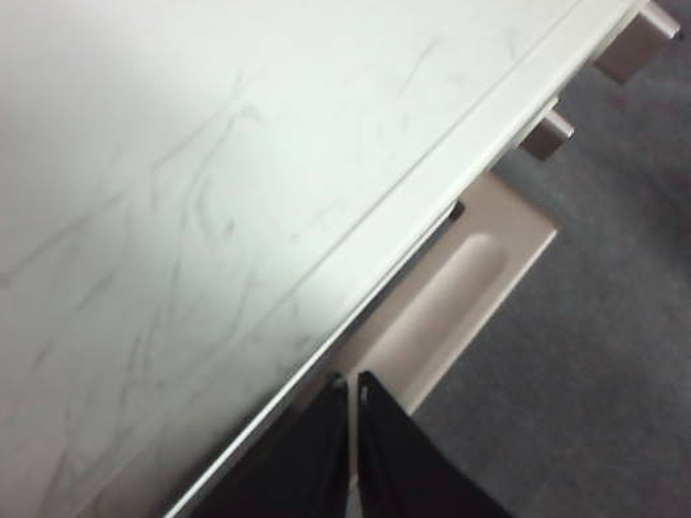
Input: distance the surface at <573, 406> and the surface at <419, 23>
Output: ~27.8 centimetres
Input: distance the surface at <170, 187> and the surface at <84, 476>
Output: ~5.4 centimetres
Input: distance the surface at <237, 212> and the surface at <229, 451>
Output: ~4.5 centimetres
